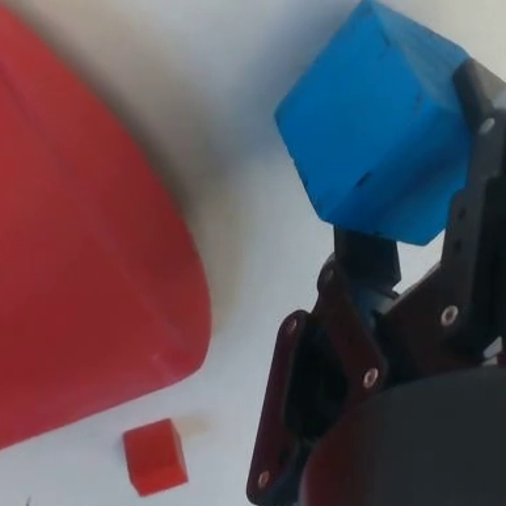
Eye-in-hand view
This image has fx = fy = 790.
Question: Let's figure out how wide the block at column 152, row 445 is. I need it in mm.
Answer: 31 mm or so.

